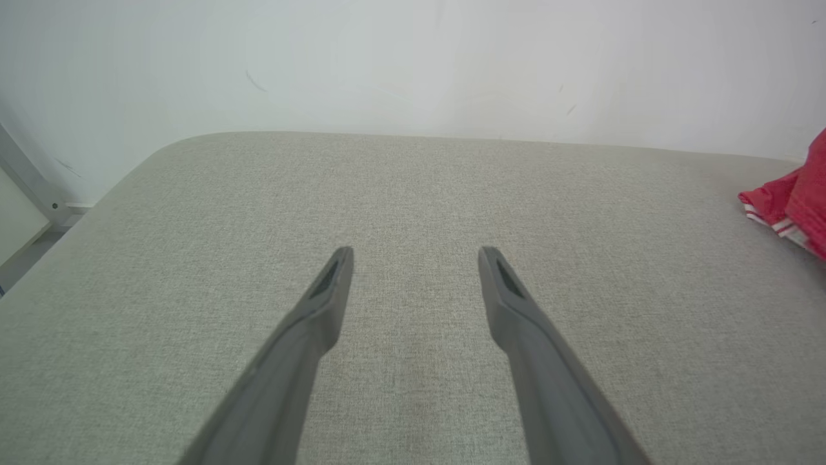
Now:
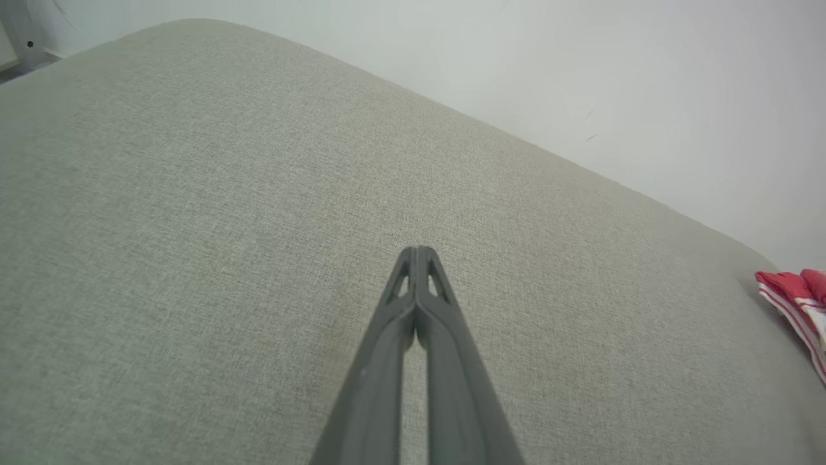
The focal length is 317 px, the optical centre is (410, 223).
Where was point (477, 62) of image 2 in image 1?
[432, 82]
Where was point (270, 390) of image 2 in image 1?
out of view
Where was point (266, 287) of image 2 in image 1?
hidden
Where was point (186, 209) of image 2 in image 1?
[192, 338]
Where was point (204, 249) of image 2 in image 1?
[213, 372]
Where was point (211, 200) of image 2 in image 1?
[211, 322]
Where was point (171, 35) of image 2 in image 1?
[152, 171]
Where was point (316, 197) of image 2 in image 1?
[300, 287]
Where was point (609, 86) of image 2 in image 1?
[568, 56]
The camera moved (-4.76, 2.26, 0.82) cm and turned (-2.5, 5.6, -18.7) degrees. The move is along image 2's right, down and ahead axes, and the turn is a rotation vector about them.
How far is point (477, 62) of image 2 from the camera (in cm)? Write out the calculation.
Match in image 1: (432, 82)
Lens distortion: small
Without the rotation = (432, 82) rotated by (2.5, -5.6, 18.7) degrees = (448, 76)
Shift in x = 448 − 477 = -29 px
Pixels from centre = 448 − 410 = 38 px
Depth = (focal length × move right − pixels from centre × move ahead) / shift = (317 × (-4.76) − 38 × 0.82) / (-29) = (-1508.92 − 31.16) / (-29) = -1540.08 / (-29) = 53.1 cm
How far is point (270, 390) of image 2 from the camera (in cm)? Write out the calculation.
Match in image 1: out of view, so can't triangulate
Estimated depth ≈ 14.4 cm
